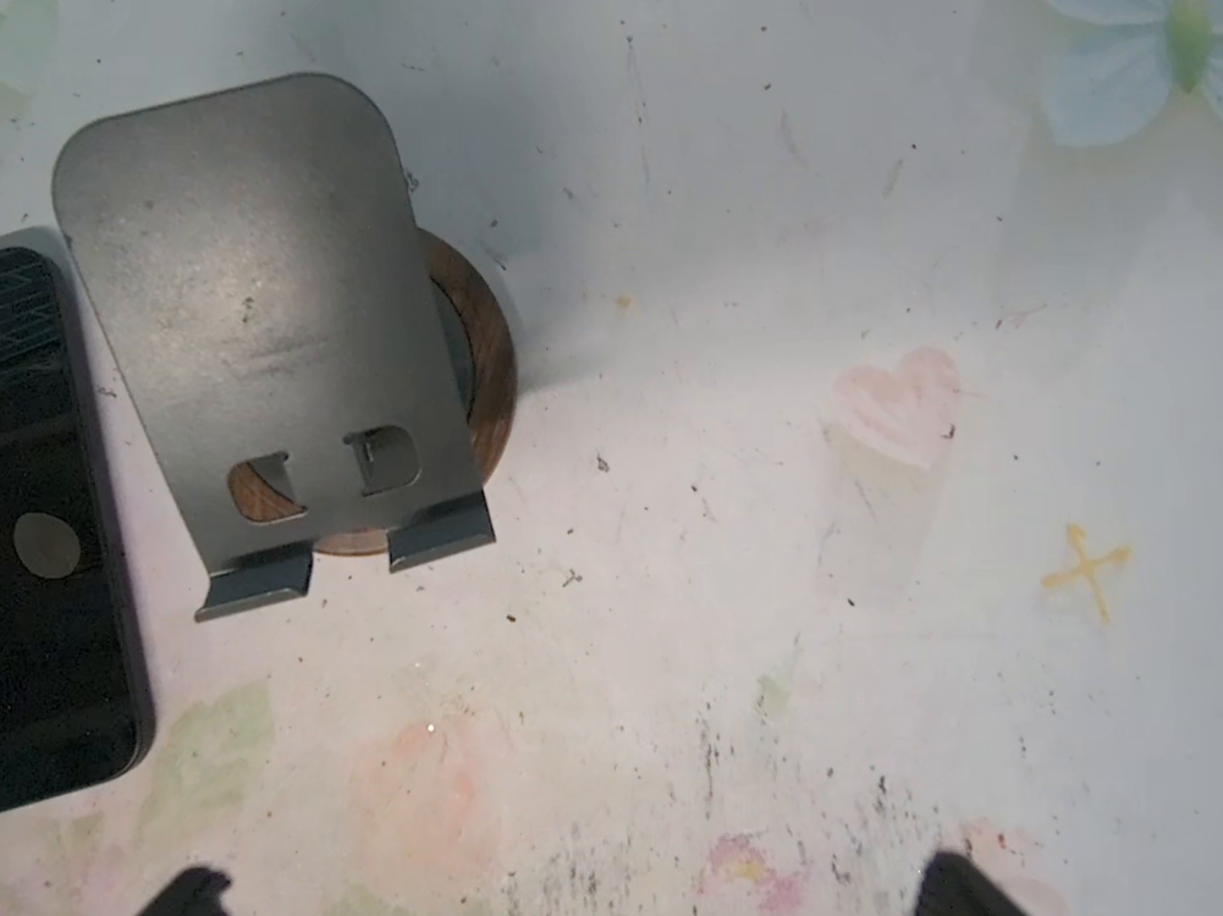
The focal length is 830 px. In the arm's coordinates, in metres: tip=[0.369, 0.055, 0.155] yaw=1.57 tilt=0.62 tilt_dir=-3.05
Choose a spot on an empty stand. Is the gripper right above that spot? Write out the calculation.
Empty stand: pixel (257, 338)
Where the gripper would land: (585, 701)
Gap right in the picture ~ -0.068 m
Gap up in the picture ~ 0.081 m
Picture right, in the arm's axes = (cos(yaw), sin(yaw)) = (cos(1.57), sin(1.57)) = (0.001, 1.000)
Picture up, in the arm's axes = (-sin(yaw), cos(yaw)) = (-1.000, 0.001)
Move = gap right * picture right + gap up * picture up = -0.068 * (0.001, 1.000) + 0.081 * (-1.000, 0.001) = (-0.081, -0.068) m
New position = tip + move = (0.369, 0.055) + (-0.081, -0.068) = (0.288, -0.013) m
Length of the move = sqrt((-0.081)**2 + (-0.068)**2) = 0.106 m
Lined up (within 0.02 m)? 0.106 >= 0.02, so no
